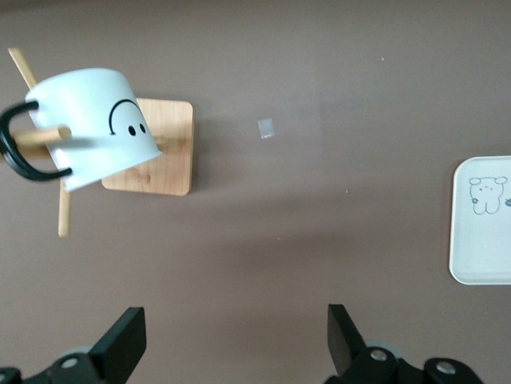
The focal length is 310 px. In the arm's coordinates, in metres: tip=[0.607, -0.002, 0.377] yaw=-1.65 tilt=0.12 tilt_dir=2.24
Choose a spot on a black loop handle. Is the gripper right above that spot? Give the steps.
Black loop handle: at (11, 154)
Where the gripper would land: (270, 194)
Error right in the image ≈ -0.180 m
Error up in the image ≈ 0.085 m
Image right, in the arm's axes = (cos(yaw), sin(yaw)) = (cos(-1.65), sin(-1.65)) = (-0.079, -0.997)
Image up, in the arm's axes = (-sin(yaw), cos(yaw)) = (0.997, -0.079)
Move = error right · image right + error up · image up = -0.180 · (-0.079, -0.997) + 0.085 · (0.997, -0.079) = (0.099, 0.173) m
Goal = tip + move = (0.607, -0.002) + (0.099, 0.173) = (0.706, 0.171) m
Length of the move = √(0.099² + 0.173²) = 0.199 m
Lined up (within 0.02 m)? 0.199 ≥ 0.02, so no
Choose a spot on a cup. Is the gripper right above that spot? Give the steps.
Cup: at (91, 100)
Where the gripper would land: (270, 194)
Error right in the image ≈ -0.142 m
Error up in the image ≈ 0.129 m
Image right, in the arm's axes = (cos(yaw), sin(yaw)) = (cos(-1.65), sin(-1.65)) = (-0.079, -0.997)
Image up, in the arm's axes = (-sin(yaw), cos(yaw)) = (0.997, -0.079)
Move = error right · image right + error up · image up = -0.142 · (-0.079, -0.997) + 0.129 · (0.997, -0.079) = (0.140, 0.131) m
Goal = tip + move = (0.607, -0.002) + (0.140, 0.131) = (0.747, 0.129) m
Length of the move = √(0.140² + 0.131²) = 0.192 m
Lined up (within 0.02 m)? 0.192 ≥ 0.02, so no
